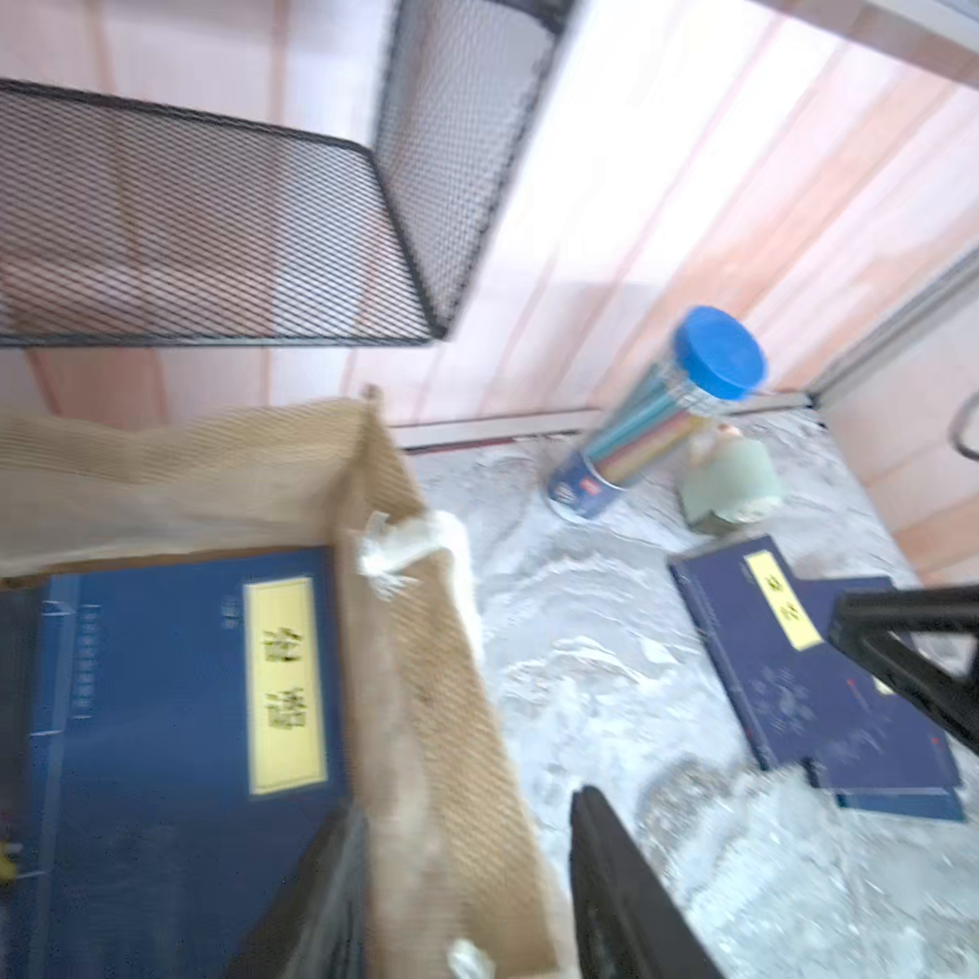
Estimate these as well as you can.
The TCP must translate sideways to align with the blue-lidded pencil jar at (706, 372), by 15 cm right.
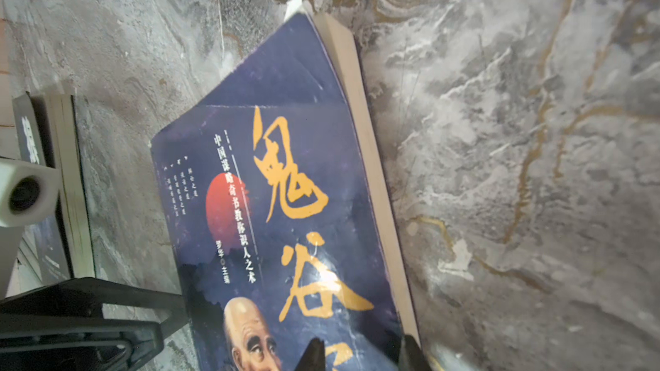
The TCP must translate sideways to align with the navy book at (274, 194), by 4 cm left.
